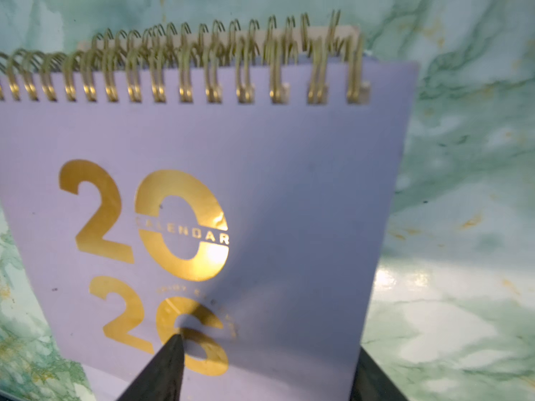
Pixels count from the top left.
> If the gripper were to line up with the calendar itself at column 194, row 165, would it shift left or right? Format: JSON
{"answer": "left"}
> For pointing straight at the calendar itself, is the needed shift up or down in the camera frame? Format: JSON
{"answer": "up"}
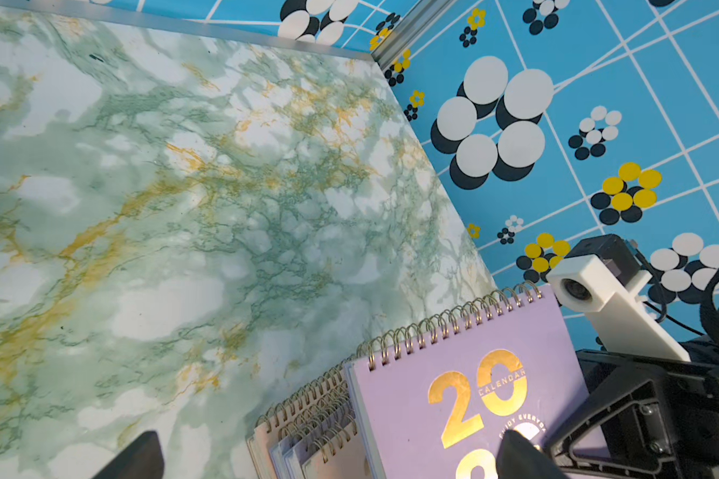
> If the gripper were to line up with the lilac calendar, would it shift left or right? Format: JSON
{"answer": "right"}
